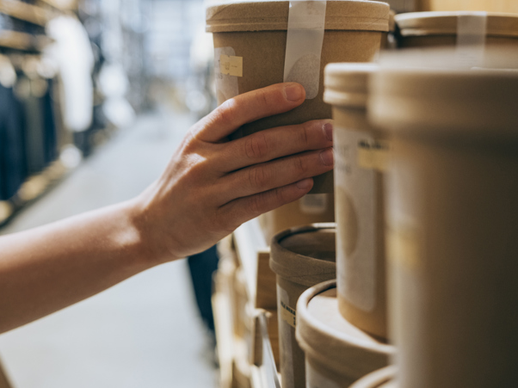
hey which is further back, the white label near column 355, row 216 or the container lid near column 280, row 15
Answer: It's the container lid.
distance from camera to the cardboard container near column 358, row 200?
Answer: Looks like 35.5cm.
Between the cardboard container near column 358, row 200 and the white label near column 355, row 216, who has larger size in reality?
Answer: Probably the cardboard container.
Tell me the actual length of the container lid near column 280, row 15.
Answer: 11.8cm.
